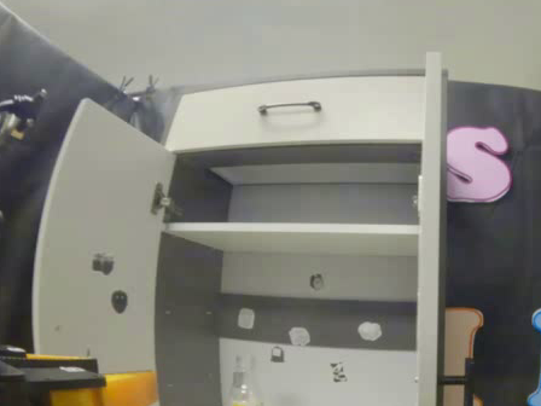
1. Figure out whether the bottle at (246, 401) or the point at (489, 53) is nearer the camera. Tell me briefly.
The bottle at (246, 401) is the nearer one.
2. What's the distance from my viewpoint to the point at (307, 44), in centimetres? Tell me briefly.
248.7 centimetres, roughly.
3. Camera distance of the point at (362, 232), in centimetres? Tell me briefly.
Roughly 56.9 centimetres.
4. What's the additional depth of the point at (195, 192) compared with the point at (435, 348), in centimetres? Tell me briefly.
The point at (195, 192) sits 55.4 centimetres further back.
5. Please tell me the depth of the point at (452, 33) as seen from the camera. I need it in centimetres. Tell me briefly.
About 210.7 centimetres.
